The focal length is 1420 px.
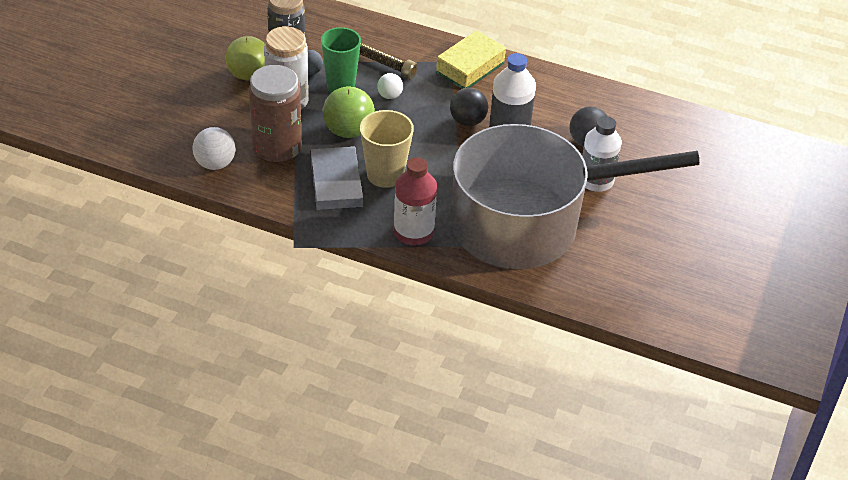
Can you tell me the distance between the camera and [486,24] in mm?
3708

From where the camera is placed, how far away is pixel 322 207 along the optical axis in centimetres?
220.0

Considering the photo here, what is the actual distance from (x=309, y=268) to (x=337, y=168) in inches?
34.37

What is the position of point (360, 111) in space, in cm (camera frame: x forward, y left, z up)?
(227.0, 10.1, 20.5)

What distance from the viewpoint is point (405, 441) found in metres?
2.78

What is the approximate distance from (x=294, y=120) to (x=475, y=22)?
157.3cm

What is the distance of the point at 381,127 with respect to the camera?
7.335 ft

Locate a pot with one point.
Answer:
(528, 186)

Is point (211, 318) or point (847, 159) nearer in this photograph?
point (847, 159)

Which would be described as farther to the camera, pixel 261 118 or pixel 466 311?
pixel 466 311

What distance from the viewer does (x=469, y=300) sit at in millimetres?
3043

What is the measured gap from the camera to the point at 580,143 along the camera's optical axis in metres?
2.30

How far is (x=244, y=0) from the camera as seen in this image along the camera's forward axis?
256.3 cm

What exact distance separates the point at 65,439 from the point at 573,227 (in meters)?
1.18

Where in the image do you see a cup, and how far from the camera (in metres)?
(386, 146), 2.164 metres

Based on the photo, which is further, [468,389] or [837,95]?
[837,95]

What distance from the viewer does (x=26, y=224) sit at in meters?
3.14

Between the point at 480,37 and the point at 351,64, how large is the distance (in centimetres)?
25.3

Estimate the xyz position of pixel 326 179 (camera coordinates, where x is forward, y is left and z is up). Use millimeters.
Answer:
(2222, 152, 94)
